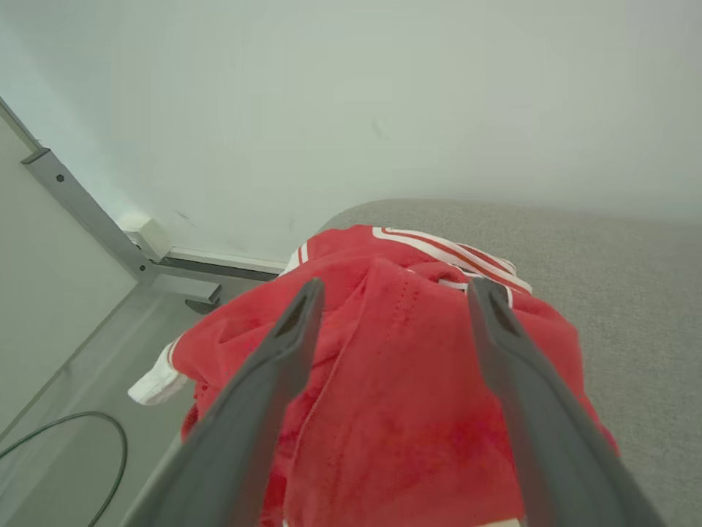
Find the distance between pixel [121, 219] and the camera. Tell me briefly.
Measured from the camera, pixel [121, 219] is 0.78 meters away.
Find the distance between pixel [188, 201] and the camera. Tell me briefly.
Measured from the camera, pixel [188, 201] is 0.68 meters away.
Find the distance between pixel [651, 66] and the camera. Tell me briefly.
Measured from the camera, pixel [651, 66] is 0.31 meters away.
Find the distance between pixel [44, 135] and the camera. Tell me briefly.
Measured from the camera, pixel [44, 135] is 0.69 meters away.
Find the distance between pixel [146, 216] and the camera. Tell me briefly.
Measured from the camera, pixel [146, 216] is 0.76 meters away.
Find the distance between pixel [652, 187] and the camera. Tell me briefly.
Measured from the camera, pixel [652, 187] is 0.37 meters away.
